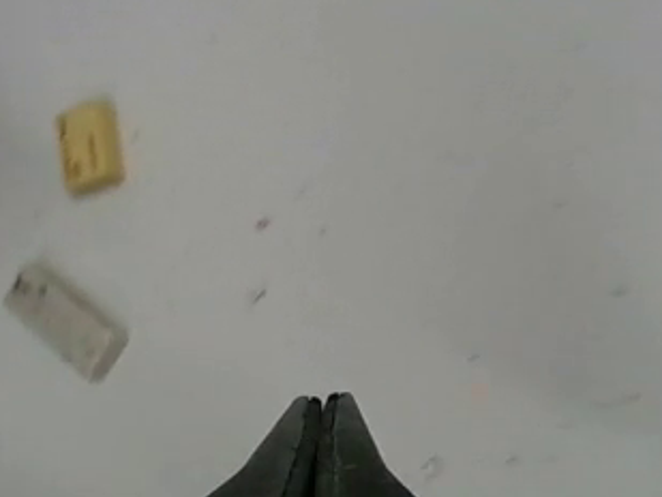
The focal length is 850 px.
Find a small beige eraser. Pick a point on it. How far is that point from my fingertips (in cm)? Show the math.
Where the fingertips would meet: at (325, 413), depth ≈ 14.9 cm
Small beige eraser: at (86, 127), depth ≈ 33.2 cm
Forward = object depth - fingertip depth = 33.2 - 14.9 = 18.3 cm
Right of the fingertips ≈ -10.0 cm
Down from the fingertips ≈ -8.8 cm
Straight-line distance = √(forward² + right² + down²) = √(18.3² + (-10.0)² + (-8.8)²) = 22.6 cm
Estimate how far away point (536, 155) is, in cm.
27.9
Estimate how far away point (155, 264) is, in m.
0.327
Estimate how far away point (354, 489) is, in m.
0.099
